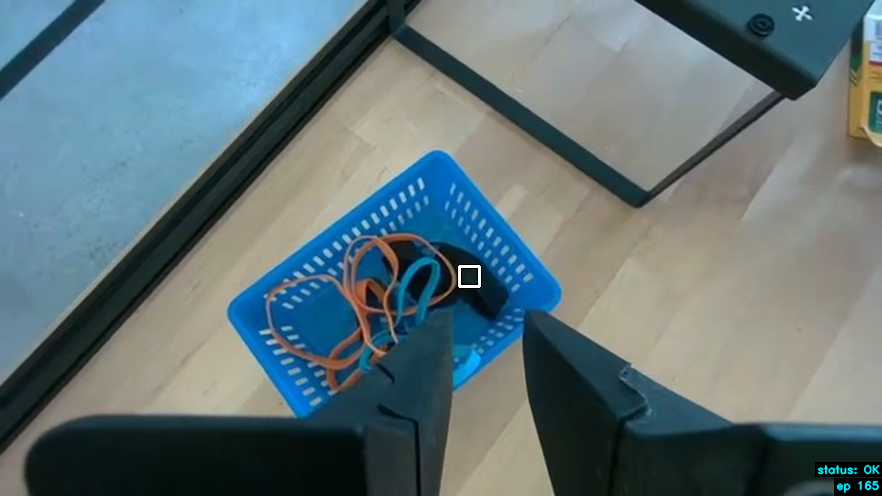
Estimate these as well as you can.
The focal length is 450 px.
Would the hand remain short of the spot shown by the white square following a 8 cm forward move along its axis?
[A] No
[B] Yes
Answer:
[B]
